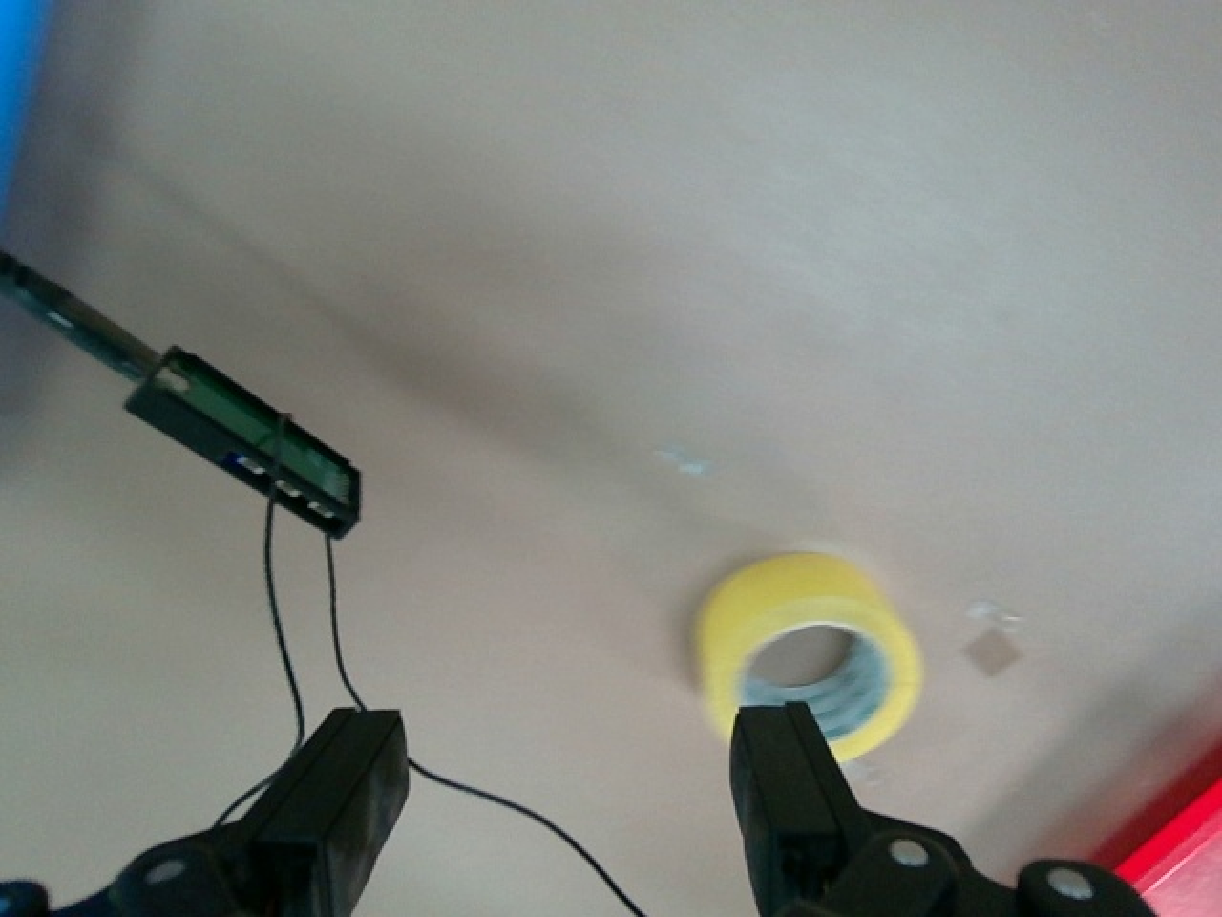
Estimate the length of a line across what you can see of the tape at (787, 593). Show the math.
Actual span ~ 12.1 cm
Opposite edges: (698, 629), (921, 674)
Span in pixels = sqrt((921 - 698)**2 + (674 - 629)**2) = 227 px
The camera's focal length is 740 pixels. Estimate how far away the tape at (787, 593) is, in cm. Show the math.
Distance = focal length * actual span / span in pixels = 740 * 12.1 / 227 = 39.4 cm
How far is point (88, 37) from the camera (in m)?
0.32
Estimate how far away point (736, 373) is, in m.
0.38
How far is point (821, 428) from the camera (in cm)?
38.8
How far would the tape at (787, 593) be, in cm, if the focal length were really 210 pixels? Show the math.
Distance = focal length * actual span / span in pixels = 210 * 12.1 / 227 = 11.2 cm
